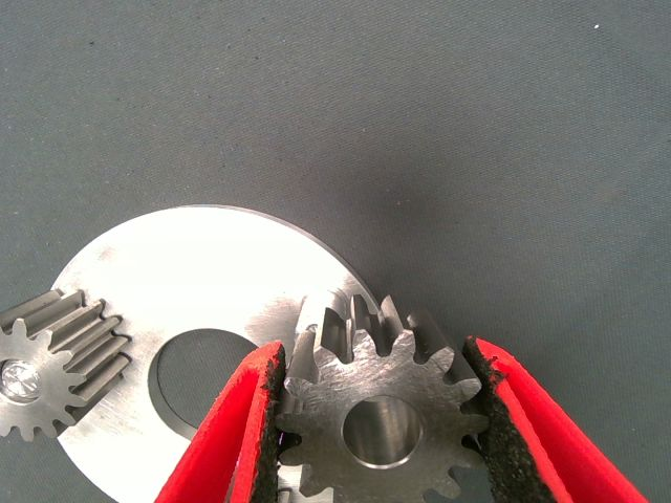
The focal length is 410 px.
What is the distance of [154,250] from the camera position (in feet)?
0.466

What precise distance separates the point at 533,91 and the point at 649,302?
8.8 centimetres

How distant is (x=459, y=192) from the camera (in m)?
0.140

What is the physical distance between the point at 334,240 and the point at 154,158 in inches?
2.72

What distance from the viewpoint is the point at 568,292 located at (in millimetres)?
147

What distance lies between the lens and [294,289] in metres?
0.144

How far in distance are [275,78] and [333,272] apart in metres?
0.068

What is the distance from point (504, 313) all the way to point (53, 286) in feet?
0.544

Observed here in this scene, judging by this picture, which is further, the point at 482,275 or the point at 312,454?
the point at 482,275

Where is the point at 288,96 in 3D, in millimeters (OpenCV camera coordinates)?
(-16, -54, 134)

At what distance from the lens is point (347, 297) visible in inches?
5.66

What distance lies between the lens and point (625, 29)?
0.127 metres

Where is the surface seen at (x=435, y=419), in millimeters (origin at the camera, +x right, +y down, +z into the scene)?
(19, 31, 77)

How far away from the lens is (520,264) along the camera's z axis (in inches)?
5.71

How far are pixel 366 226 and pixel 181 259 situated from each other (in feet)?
0.217

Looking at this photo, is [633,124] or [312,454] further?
[633,124]

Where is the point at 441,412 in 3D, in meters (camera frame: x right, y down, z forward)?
(0.020, 0.029, 0.077)

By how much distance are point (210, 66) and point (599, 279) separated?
155mm

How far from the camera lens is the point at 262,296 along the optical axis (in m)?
0.144

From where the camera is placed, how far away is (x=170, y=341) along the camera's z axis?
6.16 inches
